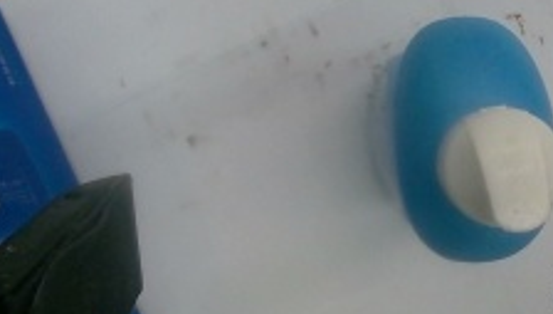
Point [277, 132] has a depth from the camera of 0.337 m.
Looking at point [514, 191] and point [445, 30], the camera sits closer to point [514, 191].
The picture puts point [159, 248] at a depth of 0.349 m.
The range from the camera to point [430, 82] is 0.168 m.
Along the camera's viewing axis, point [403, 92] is 0.177 m out.
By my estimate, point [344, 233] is 0.336 m from the camera.
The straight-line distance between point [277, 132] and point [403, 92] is 0.165 m.
